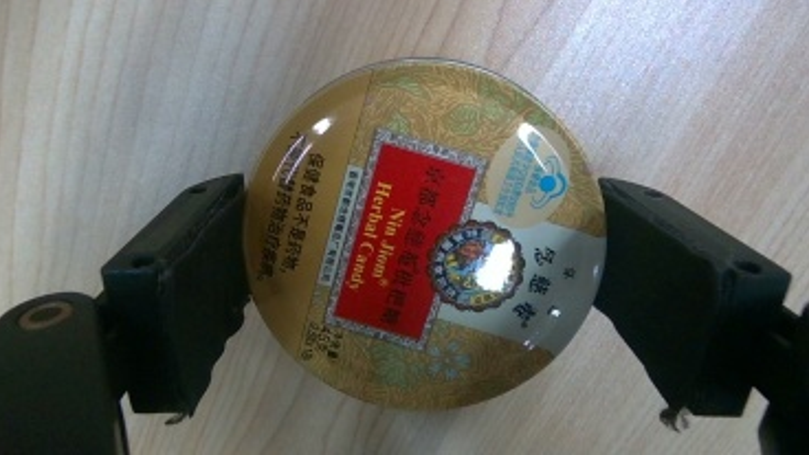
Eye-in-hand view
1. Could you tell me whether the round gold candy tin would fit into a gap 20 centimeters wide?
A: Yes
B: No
A: Yes
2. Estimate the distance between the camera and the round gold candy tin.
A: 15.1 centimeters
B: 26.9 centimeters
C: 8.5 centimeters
C: 8.5 centimeters
